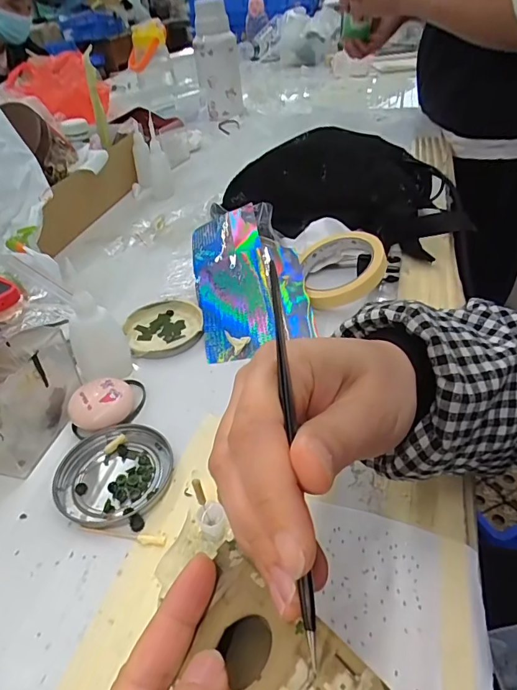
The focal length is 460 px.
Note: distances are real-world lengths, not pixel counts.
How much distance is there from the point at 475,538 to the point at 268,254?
1.000ft

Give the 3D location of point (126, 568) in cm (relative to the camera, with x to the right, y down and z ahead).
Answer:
(-7.8, 13.2, 27.1)

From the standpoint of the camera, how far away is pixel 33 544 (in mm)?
287

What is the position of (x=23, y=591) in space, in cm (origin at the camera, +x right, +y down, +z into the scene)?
(-13.7, 14.3, 26.6)

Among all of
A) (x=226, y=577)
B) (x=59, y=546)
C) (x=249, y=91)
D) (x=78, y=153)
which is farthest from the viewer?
(x=249, y=91)

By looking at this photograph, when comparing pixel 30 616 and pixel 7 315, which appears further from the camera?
pixel 7 315

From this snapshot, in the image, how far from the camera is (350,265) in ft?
1.702

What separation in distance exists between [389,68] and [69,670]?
5.615 feet

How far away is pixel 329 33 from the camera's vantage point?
5.760 feet

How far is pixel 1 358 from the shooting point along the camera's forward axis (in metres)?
0.387

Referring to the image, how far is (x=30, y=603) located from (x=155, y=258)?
0.397m

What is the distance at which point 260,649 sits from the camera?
0.164 metres

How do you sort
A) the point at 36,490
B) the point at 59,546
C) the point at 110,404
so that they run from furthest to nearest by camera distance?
the point at 110,404, the point at 36,490, the point at 59,546

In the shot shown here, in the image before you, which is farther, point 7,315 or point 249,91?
point 249,91

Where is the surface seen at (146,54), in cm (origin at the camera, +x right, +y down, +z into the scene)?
(-31.2, -81.2, 127.9)

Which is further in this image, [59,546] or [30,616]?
[59,546]

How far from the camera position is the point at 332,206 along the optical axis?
0.543 m

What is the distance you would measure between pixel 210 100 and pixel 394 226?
0.731 m

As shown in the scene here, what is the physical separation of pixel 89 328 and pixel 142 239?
268 millimetres

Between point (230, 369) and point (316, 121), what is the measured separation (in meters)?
1.024

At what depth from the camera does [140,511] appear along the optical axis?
0.295 meters

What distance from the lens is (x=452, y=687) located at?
21.6 cm

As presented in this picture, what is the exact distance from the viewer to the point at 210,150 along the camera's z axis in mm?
1115
